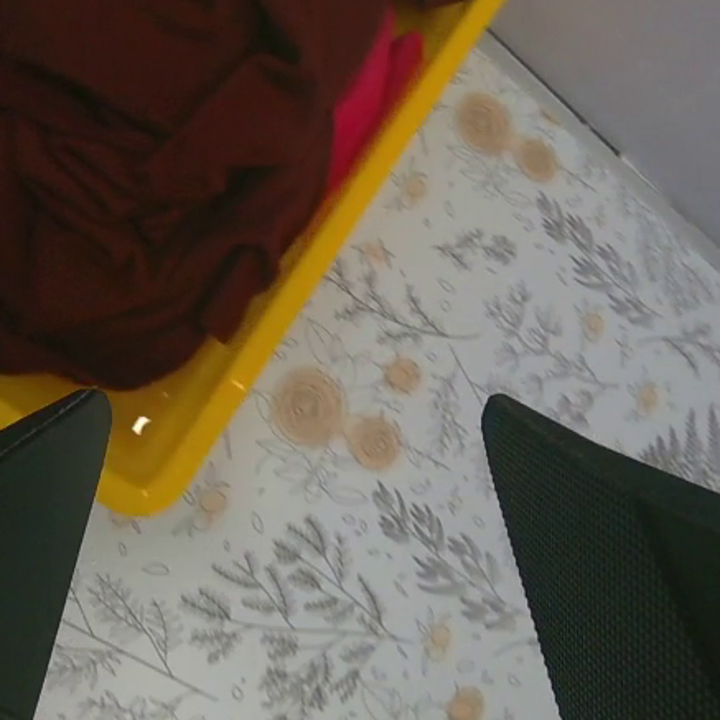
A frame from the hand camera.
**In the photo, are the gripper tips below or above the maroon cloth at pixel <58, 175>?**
below

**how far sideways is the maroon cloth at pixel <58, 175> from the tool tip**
left 8.9 cm

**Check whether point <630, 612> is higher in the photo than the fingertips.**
no

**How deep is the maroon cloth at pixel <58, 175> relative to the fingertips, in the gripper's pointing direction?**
roughly 11.6 cm

